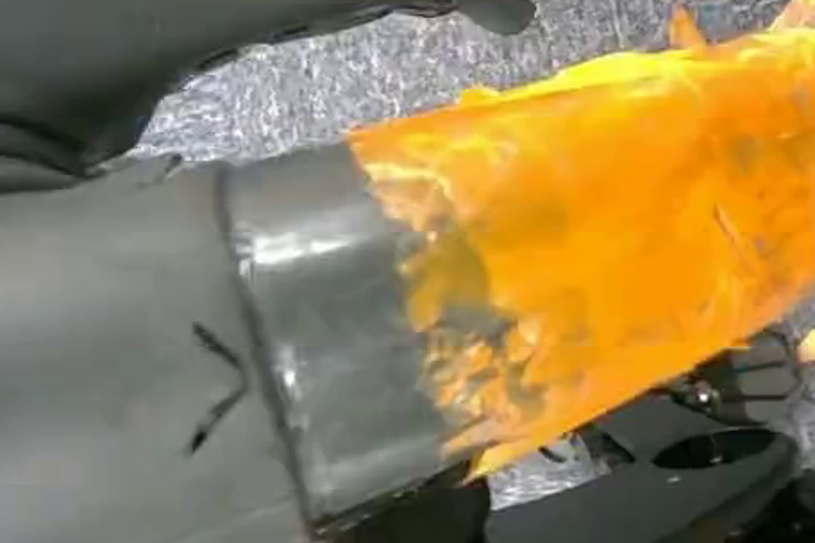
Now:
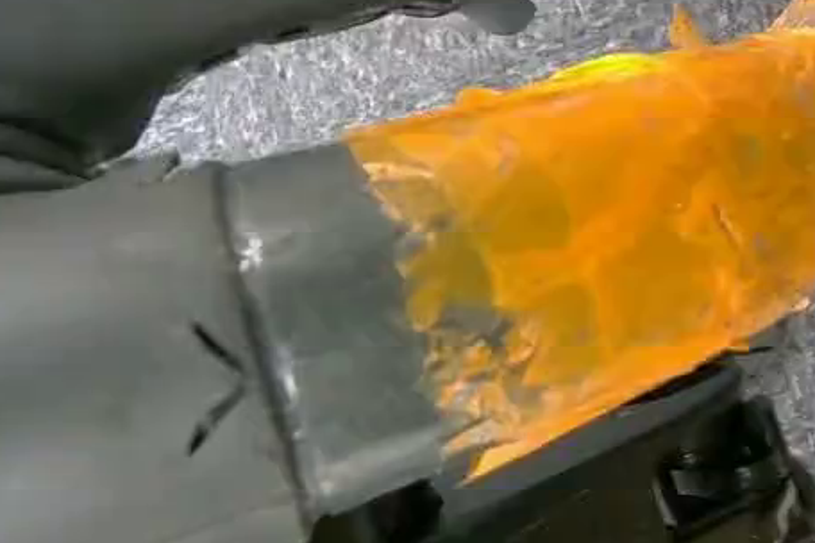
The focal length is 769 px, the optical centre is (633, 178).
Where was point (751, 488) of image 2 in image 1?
out of view
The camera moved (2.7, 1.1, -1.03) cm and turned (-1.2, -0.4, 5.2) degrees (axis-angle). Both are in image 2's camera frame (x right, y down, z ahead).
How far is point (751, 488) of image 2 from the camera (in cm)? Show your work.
In image 1: out of view, so can't triangulate
Depth ≈ 24.9 cm
